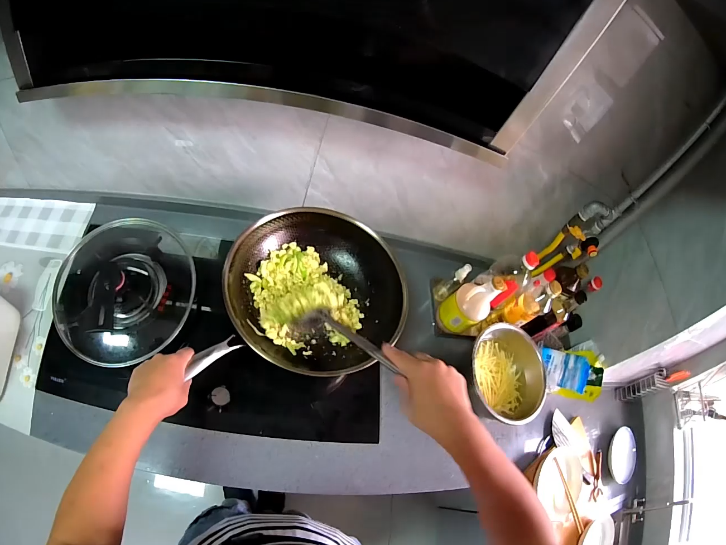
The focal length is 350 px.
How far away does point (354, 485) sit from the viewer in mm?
591

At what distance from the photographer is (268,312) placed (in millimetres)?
609

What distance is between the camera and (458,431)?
34.4 cm

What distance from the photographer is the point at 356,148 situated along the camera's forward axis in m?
0.643

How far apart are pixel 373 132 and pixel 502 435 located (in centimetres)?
74.1

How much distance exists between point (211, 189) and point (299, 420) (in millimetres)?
545

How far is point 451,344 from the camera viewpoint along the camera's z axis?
87.0 centimetres

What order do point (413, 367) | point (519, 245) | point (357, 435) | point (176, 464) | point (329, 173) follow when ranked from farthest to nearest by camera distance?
point (519, 245), point (329, 173), point (357, 435), point (176, 464), point (413, 367)

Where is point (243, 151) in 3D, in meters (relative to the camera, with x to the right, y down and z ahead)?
(-0.233, -0.248, 0.632)

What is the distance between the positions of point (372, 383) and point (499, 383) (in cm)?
32.8

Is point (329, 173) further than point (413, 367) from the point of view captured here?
Yes

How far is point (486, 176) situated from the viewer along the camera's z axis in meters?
0.698

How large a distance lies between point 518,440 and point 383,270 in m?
0.575

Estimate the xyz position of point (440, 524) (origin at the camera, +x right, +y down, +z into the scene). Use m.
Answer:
(0.382, 1.085, 1.189)

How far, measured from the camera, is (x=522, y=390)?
0.762 meters

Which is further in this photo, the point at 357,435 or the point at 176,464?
the point at 357,435

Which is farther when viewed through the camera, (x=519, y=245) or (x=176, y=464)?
(x=519, y=245)

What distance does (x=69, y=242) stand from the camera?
60.8 centimetres

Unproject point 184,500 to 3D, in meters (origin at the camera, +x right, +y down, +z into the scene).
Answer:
(-0.657, 0.858, 0.958)

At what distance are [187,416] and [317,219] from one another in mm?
496

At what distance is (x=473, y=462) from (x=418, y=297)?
563 millimetres

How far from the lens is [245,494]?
1067 millimetres

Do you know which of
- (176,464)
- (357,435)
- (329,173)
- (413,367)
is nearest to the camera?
(413,367)
